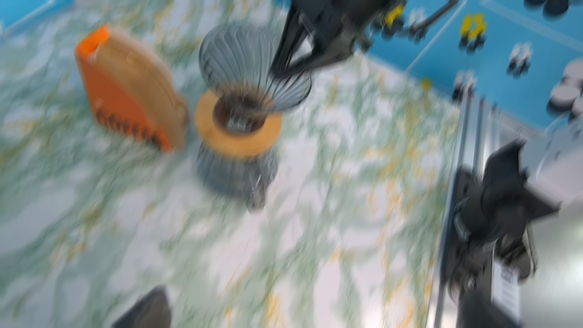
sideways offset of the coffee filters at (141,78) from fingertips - left 8.4 inches
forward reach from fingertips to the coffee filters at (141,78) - 12.0 inches
